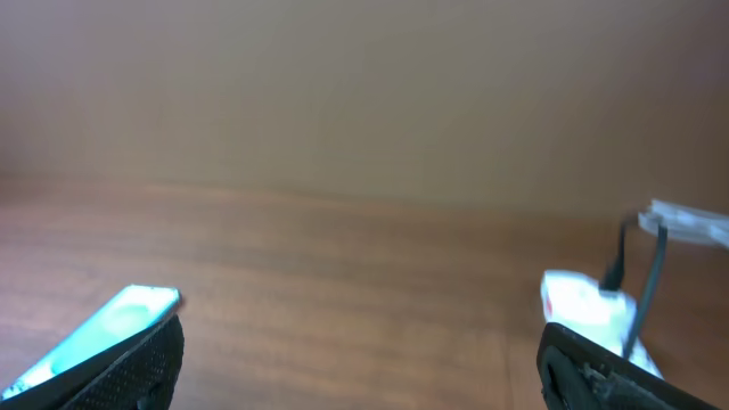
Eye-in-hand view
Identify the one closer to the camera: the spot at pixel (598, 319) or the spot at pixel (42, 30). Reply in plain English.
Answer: The spot at pixel (598, 319) is nearer.
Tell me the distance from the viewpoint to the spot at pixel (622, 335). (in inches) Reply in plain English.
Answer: Roughly 12.1 inches.
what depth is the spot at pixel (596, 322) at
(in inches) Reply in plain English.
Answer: 12.0 inches.
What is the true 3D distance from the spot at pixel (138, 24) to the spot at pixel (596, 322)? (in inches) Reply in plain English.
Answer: 29.5 inches or so.
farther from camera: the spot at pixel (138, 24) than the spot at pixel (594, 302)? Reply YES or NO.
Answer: YES
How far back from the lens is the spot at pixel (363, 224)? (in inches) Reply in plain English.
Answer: Around 22.5 inches.
